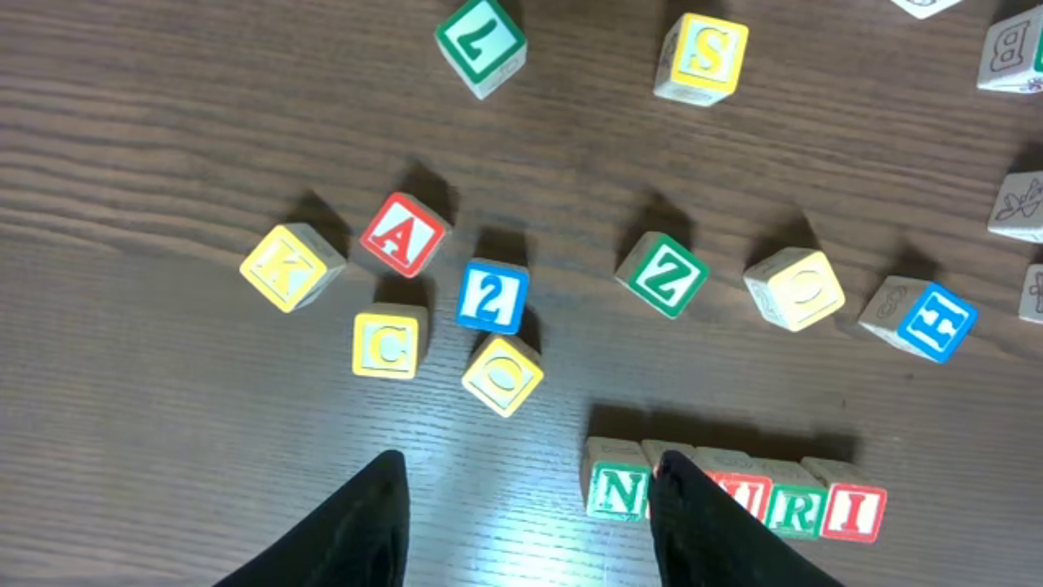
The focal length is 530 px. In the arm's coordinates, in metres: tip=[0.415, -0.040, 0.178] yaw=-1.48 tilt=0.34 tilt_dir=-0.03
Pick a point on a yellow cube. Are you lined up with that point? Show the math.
Yellow cube: at (506, 374)
Going straight down, the gripper lands at: (509, 328)
Error right in the image ≈ -0.001 m
Error up in the image ≈ -0.022 m
Image right, in the arm's axes = (cos(yaw), sin(yaw)) = (cos(-1.48), sin(-1.48)) = (0.091, -0.996)
Image up, in the arm's axes = (-sin(yaw), cos(yaw)) = (0.996, 0.091)
Move = error right * image right + error up * image up = -0.001 * (0.091, -0.996) + (-0.022) * (0.996, 0.091) = (-0.022, -0.001) m
Goal = tip + move = (0.415, -0.040) + (-0.022, -0.001) = (0.393, -0.041) m
Length of the move = sqrt((-0.022)^2 + (-0.001)^2) = 0.022 m
Lined up (within 0.02 m)? 0.022 >= 0.02, so no
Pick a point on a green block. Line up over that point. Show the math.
Green block: at (664, 274)
Going straight down, the gripper lands at: (509, 328)
Error right in the image ≈ 0.072 m
Error up in the image ≈ 0.026 m
Image right, in the arm's axes = (cos(yaw), sin(yaw)) = (cos(-1.48), sin(-1.48)) = (0.091, -0.996)
Image up, in the arm's axes = (-sin(yaw), cos(yaw)) = (0.996, 0.091)
Move = error right * image right + error up * image up = 0.072 * (0.091, -0.996) + 0.026 * (0.996, 0.091) = (0.032, -0.069) m
Goal = tip + move = (0.415, -0.040) + (0.032, -0.069) = (0.447, -0.109) m
Length of the move = sqrt(0.032^2 + (-0.069)^2) = 0.076 m
Already lined up (within 0.02 m)? 0.076 >= 0.02, so no
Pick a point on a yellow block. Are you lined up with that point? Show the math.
Yellow block: at (385, 348)
Going straight down, the gripper lands at: (509, 328)
Error right in the image ≈ -0.058 m
Error up in the image ≈ -0.010 m
Image right, in the arm's axes = (cos(yaw), sin(yaw)) = (cos(-1.48), sin(-1.48)) = (0.091, -0.996)
Image up, in the arm's axes = (-sin(yaw), cos(yaw)) = (0.996, 0.091)
Move = error right * image right + error up * image up = -0.058 * (0.091, -0.996) + (-0.010) * (0.996, 0.091) = (-0.015, 0.057) m
Goal = tip + move = (0.415, -0.040) + (-0.015, 0.057) = (0.400, 0.017) m
Length of the move = sqrt((-0.015)^2 + 0.057^2) = 0.059 m
Lined up (within 0.02 m)? 0.059 >= 0.02, so no
